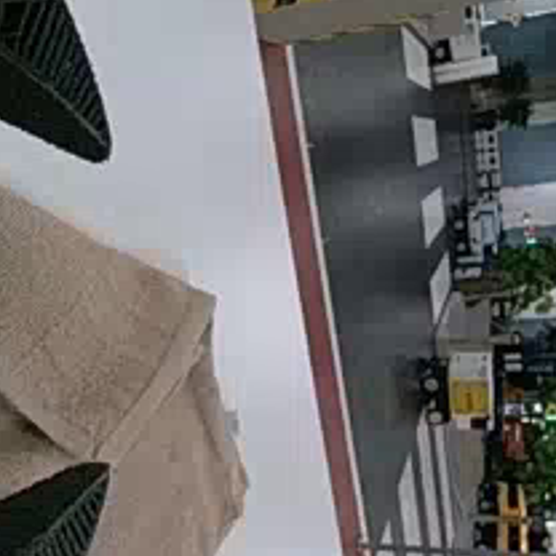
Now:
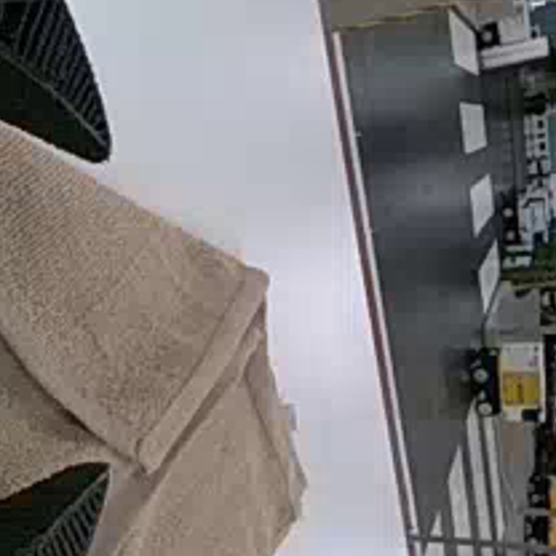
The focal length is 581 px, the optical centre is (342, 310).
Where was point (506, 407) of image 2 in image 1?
[456, 416]
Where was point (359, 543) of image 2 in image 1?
[292, 550]
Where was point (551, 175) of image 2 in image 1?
[501, 188]
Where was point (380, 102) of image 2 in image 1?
[334, 114]
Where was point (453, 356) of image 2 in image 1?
[403, 367]
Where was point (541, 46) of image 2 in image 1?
[491, 64]
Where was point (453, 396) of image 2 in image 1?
[403, 406]
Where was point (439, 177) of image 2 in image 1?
[391, 189]
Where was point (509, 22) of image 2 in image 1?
[460, 40]
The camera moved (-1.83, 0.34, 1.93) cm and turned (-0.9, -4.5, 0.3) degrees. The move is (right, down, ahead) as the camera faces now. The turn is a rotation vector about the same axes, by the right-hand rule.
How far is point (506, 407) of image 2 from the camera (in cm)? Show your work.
Same point in image 1: (456, 416)
Lens distortion: small
Without the rotation = (456, 416) rotated by (0.9, 4.5, -0.3) degrees = (504, 408)
Disparity in x = 504 - 506 = -2 px, too small to triangulate
Depth by eye ≈ 565.7 cm
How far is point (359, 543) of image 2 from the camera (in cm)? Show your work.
Same point in image 1: (292, 550)
Lens distortion: small
Without the rotation = (292, 550) rotated by (0.9, 4.5, -0.3) degrees = (339, 539)
Disparity in x = 339 - 359 = -20 px
Pixels from centre = 339 - 342 = -3 px
Depth = (focal length × move right - pixels from centre × move ahead) / disparity = (581 × (-1.83) - (-3) × 1.93) / (-20) = (-1063.23 - (-5.79)) / (-20) = -1057.44 / (-20) = 52.9 cm
